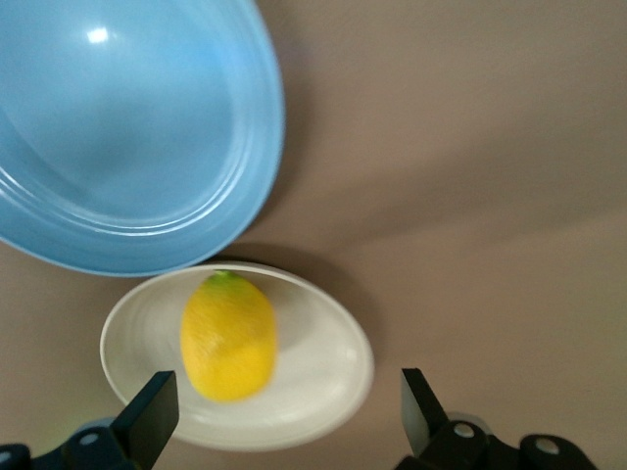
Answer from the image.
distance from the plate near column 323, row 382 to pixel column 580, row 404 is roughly 9.3 inches
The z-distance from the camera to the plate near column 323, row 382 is 12.1 inches.
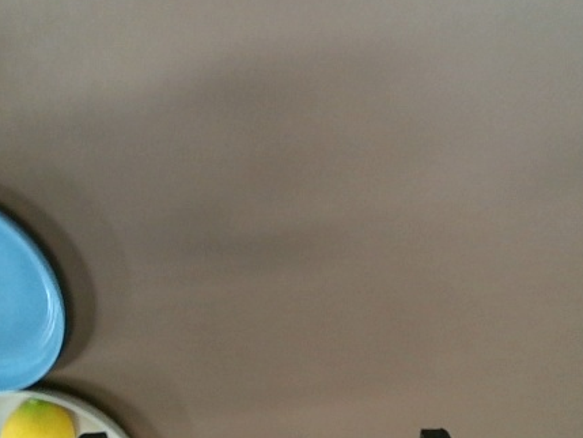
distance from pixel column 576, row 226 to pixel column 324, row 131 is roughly 7.3 inches
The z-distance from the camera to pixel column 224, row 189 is 15.2 inches.
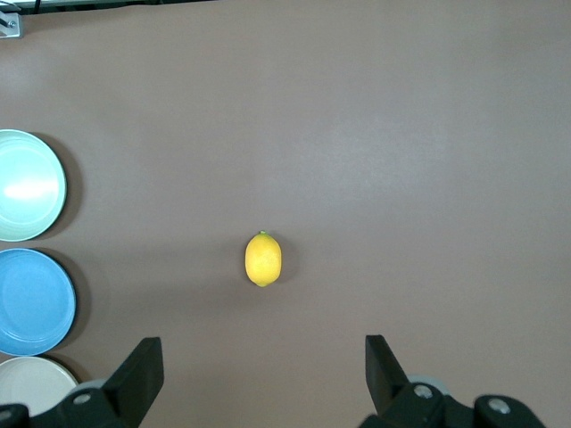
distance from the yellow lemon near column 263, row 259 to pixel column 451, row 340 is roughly 14.3 inches
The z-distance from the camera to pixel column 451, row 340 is 23.8 inches.
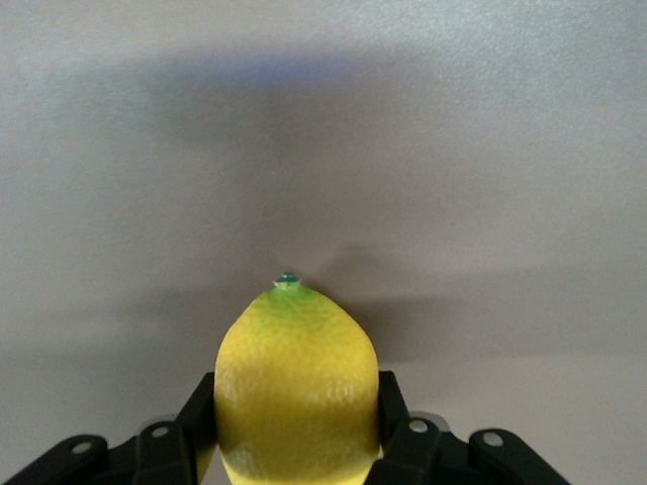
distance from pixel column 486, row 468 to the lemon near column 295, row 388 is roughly 2.1 inches
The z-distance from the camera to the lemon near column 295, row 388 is 4.5 inches.
